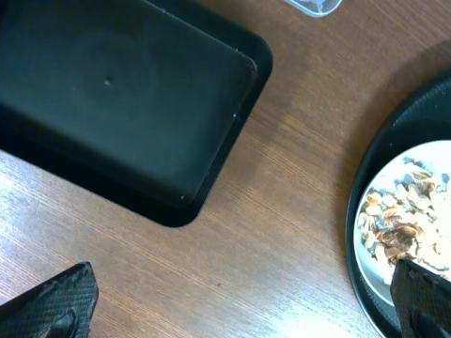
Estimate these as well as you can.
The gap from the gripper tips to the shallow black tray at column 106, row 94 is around 27.0 centimetres.
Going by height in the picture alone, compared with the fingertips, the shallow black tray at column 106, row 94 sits higher.
